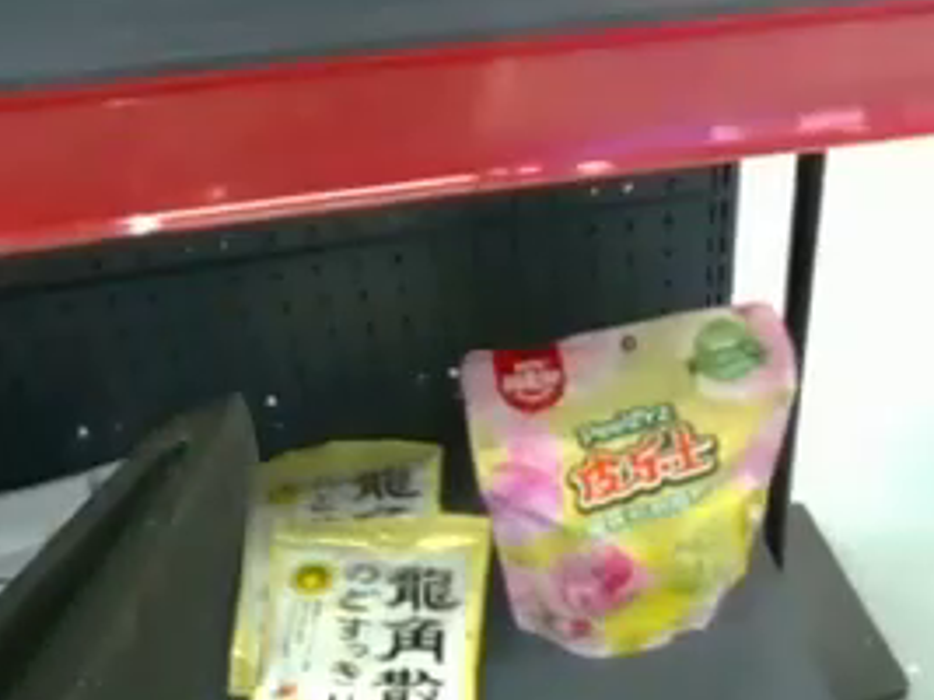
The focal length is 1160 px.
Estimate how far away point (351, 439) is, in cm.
79.4
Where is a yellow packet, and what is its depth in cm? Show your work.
Location: (362, 652)
Endpoints: (265, 656), (478, 669)
Apparent span = √((478 − 265)² + (669 − 656)²) = 213 px
Real span ≈ 11.9 cm
Depth = focal length × real span ÷ apparent span = 1160 × 11.9 ÷ 213 = 64.8 cm
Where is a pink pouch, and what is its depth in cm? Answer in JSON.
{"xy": [624, 477], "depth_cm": 60.2}
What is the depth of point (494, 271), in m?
0.733
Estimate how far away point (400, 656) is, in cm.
65.1
